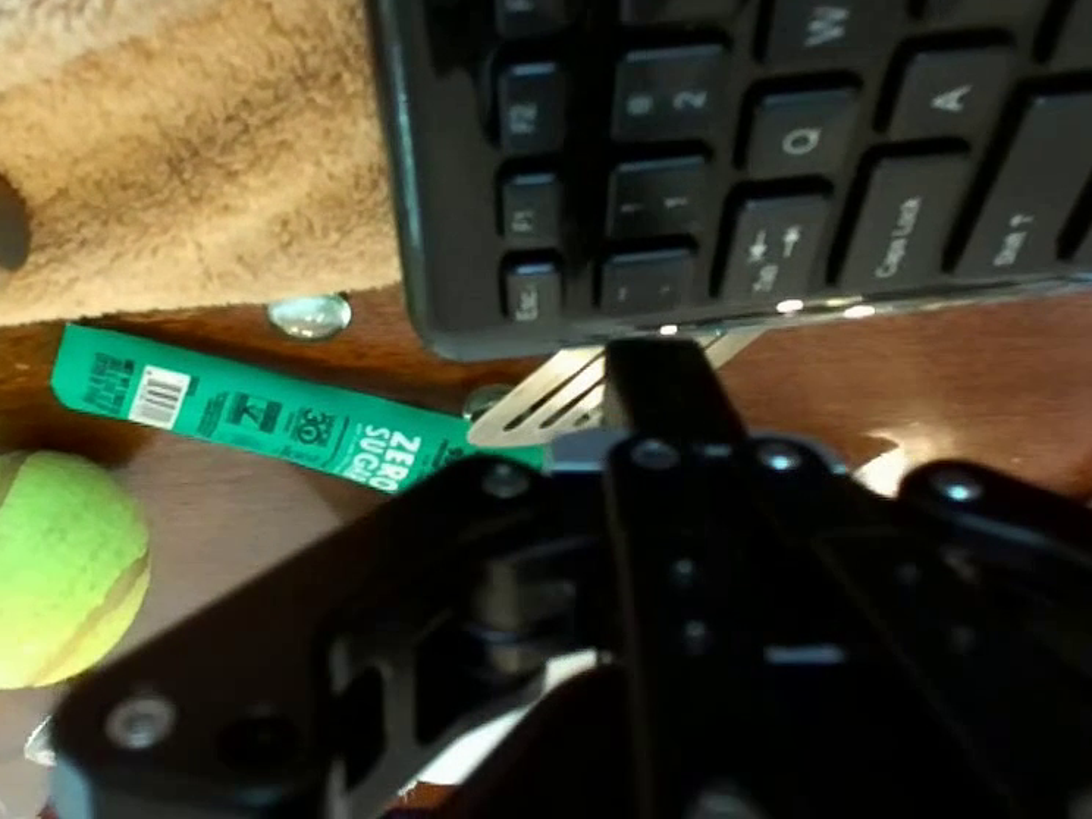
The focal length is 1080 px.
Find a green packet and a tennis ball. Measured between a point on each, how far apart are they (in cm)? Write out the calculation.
Green packet: pixel (241, 408), depth ≈ 26.8 cm
Tennis ball: pixel (28, 570), depth ≈ 27.2 cm
Gap in the image plane ≈ 6.8 cm
Depth gap = 27.2 - 26.8 = 0.4 cm
Distance = √(gap in the image plane² + depth gap²) = √(6.8² + 0.4²) = 6.8 cm
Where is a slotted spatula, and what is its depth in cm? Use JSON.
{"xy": [542, 401], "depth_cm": 23.8}
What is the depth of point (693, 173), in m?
0.149
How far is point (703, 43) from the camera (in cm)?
13.3
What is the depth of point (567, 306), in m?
0.172
